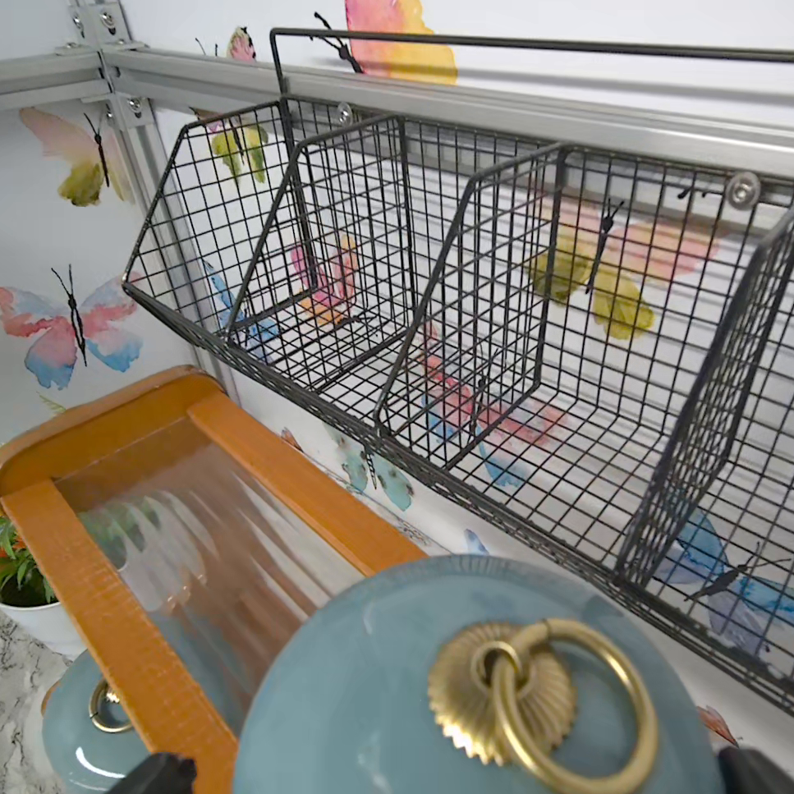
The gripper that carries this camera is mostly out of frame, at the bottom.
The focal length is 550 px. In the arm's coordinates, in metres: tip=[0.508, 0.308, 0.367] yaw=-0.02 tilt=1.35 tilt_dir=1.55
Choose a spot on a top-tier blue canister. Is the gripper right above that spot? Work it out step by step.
Top-tier blue canister: at (480, 776)
Where the gripper would land: (440, 787)
Error right in the image ≈ 0.005 m
Error up in the image ≈ -0.010 m
Image right, in the arm's axes = (cos(yaw), sin(yaw)) = (cos(-0.02), sin(-0.02)) = (1.000, -0.020)
Image up, in the arm's axes = (-sin(yaw), cos(yaw)) = (0.020, 1.000)
Move = error right * image right + error up * image up = 0.005 * (1.000, -0.020) + (-0.010) * (0.020, 1.000) = (0.005, -0.010) m
Target = tip + move = (0.508, 0.308) + (0.005, -0.010) = (0.513, 0.298) m
Distance to move = sqrt(0.005^2 + (-0.010)^2) = 0.011 m
Lined up (within 0.02 m)? 0.011 < 0.02, so yes
